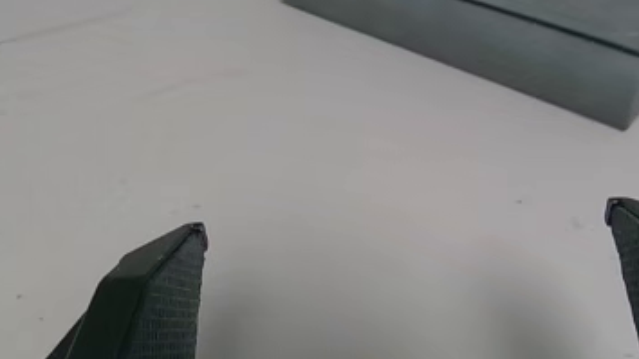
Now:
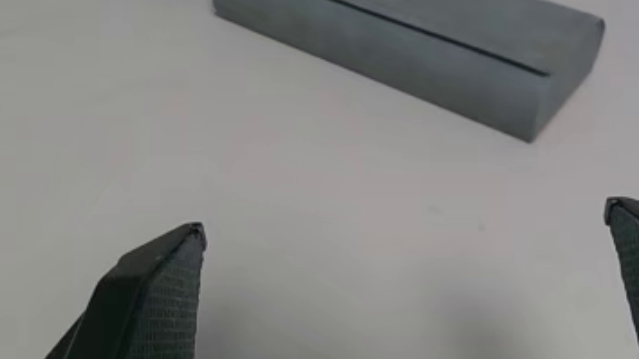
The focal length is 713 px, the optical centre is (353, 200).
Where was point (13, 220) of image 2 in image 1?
[79, 213]
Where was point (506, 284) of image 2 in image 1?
[602, 282]
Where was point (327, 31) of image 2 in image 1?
[400, 15]
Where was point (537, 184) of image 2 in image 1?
[632, 175]
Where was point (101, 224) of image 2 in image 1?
[169, 217]
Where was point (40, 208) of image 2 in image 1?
[106, 200]
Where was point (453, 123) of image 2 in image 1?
[537, 110]
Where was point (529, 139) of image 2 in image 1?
[623, 127]
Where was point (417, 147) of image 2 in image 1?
[499, 135]
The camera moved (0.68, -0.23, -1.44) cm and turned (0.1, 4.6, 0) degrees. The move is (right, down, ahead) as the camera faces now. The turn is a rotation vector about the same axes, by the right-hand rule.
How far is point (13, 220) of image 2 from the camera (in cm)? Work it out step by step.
Same point in image 1: (79, 213)
Lens distortion: small
Corrected for the turn = (79, 213) rotated by (-0.1, -4.6, 0) degrees = (11, 215)
Parallax in y = 215 - 220 = -5 px, too small to triangulate
Depth ≈ 23.5 cm
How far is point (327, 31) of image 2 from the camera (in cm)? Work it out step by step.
Same point in image 1: (400, 15)
Lens distortion: small
Corrected for the turn = (400, 15) rotated by (-0.1, -4.6, 0) degrees = (343, 17)
Parallax in x = 343 - 327 = 16 px
Pixels from centre = 343 - 353 = -10 px
Depth = (focal length * move right - pixels from centre * move ahead) / parallax = (713 * 0.68 - (-10) * (-1.44)) / 16 = (484.84 - 14.4) / 16 = 470.44 / 16 = 29.4 cm
